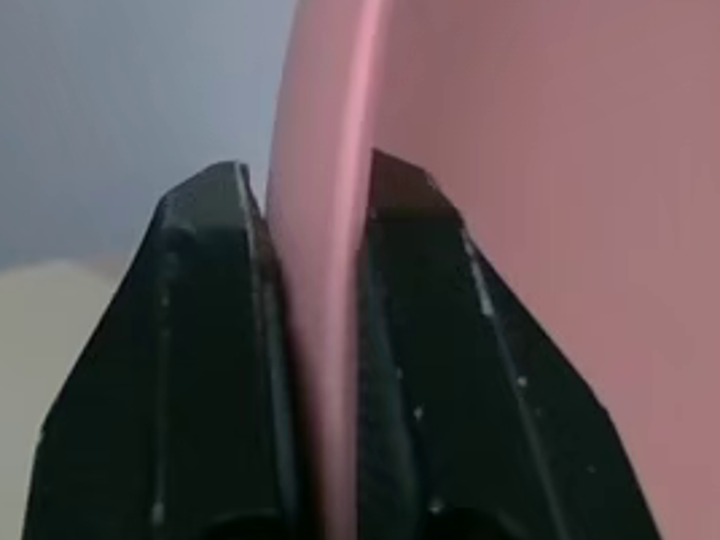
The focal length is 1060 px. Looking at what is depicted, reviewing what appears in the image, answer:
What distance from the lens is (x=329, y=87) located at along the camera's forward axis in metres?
0.07

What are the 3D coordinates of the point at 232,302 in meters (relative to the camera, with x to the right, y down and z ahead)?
(-0.008, 0.002, 0.069)

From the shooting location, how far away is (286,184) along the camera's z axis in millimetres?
77

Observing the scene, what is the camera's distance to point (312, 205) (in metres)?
0.07

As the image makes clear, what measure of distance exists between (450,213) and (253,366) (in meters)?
0.02

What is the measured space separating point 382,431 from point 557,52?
0.302ft

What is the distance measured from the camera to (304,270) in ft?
0.24

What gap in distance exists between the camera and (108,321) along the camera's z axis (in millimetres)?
69

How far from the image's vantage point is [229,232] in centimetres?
7.3

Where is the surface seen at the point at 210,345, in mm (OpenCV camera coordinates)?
(-9, 5, 66)

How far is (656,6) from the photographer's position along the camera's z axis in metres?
0.17

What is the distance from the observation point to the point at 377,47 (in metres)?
0.07

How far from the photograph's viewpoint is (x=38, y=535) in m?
0.06

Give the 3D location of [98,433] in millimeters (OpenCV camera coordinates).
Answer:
(-16, 10, 63)
